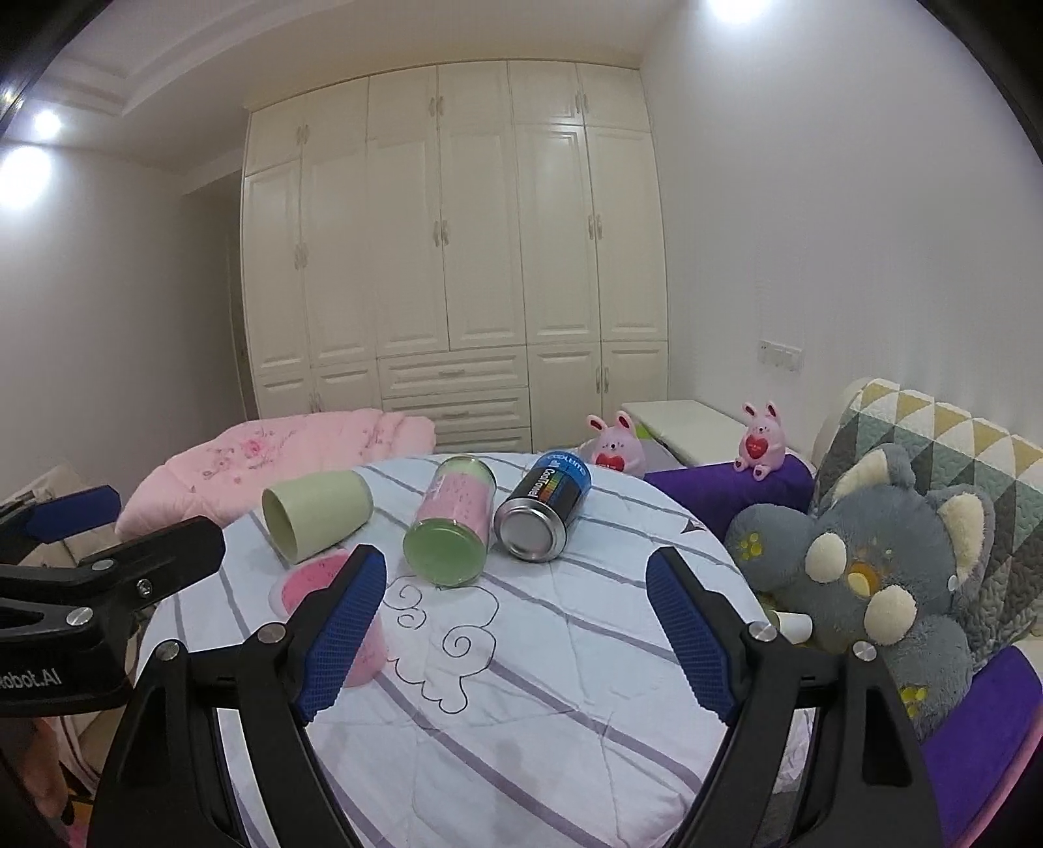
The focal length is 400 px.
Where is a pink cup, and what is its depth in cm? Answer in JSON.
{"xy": [317, 575], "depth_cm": 23.6}
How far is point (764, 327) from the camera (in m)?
1.205
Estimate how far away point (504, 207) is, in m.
1.789
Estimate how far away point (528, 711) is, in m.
0.191
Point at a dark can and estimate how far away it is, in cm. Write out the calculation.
Location: (530, 522)
Edges: (519, 484), (569, 524)
Size in the image = √((569 − 519)² + (524 − 484)²) = 64 px
Actual size ≈ 5.4 cm
Distance = focal length × actual size / size in the image = 400 × 5.4 / 64 = 33.8 cm
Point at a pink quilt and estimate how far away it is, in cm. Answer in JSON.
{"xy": [219, 481], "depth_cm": 88.2}
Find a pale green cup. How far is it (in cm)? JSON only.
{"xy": [317, 511], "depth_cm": 34.2}
